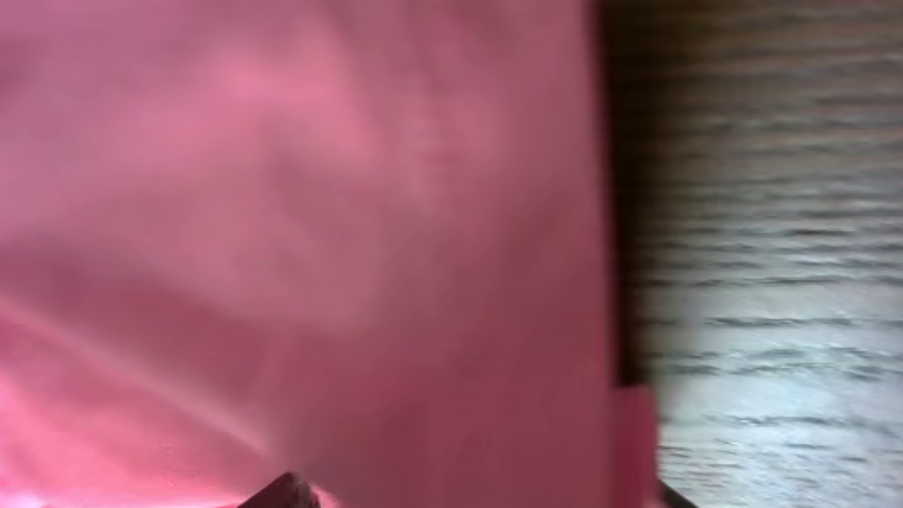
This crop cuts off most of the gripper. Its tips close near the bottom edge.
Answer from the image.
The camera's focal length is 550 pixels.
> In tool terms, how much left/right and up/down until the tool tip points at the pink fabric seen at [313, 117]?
Left 1.9 cm and up 6.4 cm.
